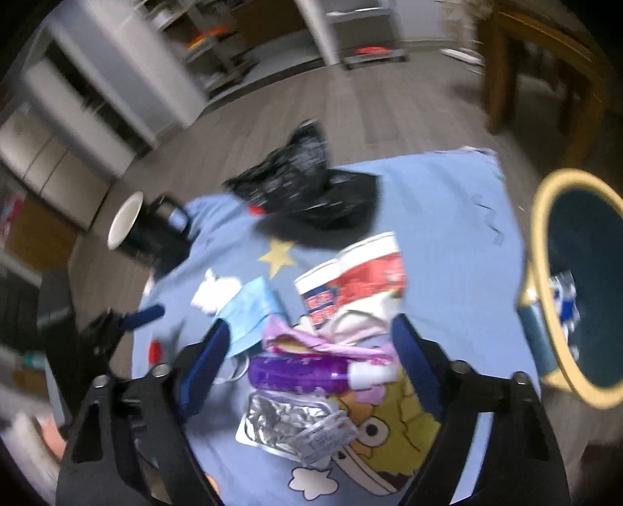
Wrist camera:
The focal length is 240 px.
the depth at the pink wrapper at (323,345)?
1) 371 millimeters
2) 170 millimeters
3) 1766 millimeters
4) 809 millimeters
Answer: 2
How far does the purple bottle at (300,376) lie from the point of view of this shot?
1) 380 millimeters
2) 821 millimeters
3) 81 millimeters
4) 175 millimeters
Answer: 4
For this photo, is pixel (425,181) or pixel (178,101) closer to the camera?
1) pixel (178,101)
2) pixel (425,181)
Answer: 2
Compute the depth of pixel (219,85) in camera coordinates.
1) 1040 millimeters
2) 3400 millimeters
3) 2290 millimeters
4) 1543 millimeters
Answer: 4
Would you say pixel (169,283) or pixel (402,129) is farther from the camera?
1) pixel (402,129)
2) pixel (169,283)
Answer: 1
